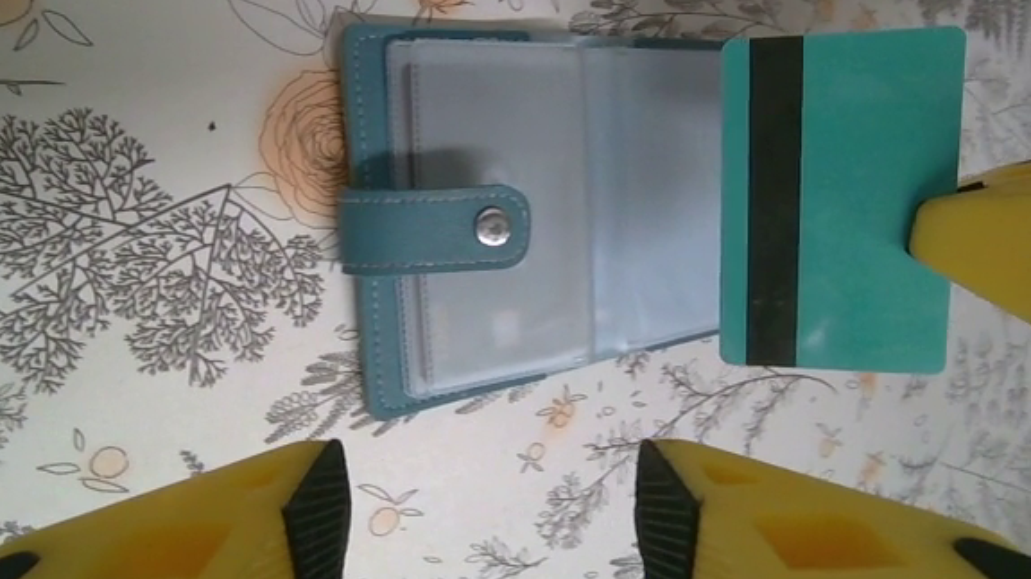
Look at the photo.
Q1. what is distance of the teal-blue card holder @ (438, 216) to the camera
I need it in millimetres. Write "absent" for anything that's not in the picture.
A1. 172 mm

